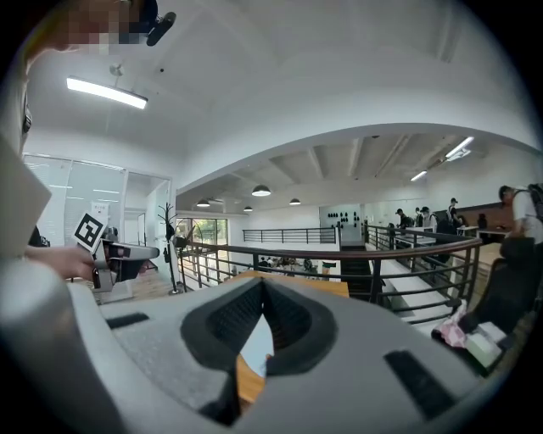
Please compute the straight-line distance between pixel (171, 253) and pixel (175, 125). [meters] Answer: about 2.78 metres
Looking at this photo, would you say pixel (310, 113) is nearer to the camera than pixel (223, 184)? Return a boolean. Answer: true
Estimate the real-world distance between pixel (294, 253) and pixel (223, 184). [meters] Answer: about 5.71 metres
Does pixel (175, 125) lie farther from the camera than pixel (294, 253)? Return a boolean. Answer: true
How far is pixel (358, 199) to pixel (147, 199), in meters? Answer: about 8.46 metres
Distance of pixel (147, 199) from the lens, in meters? Answer: about 3.08 metres
depth check: pixel (171, 253) vs pixel (358, 199), which is farther Answer: pixel (358, 199)
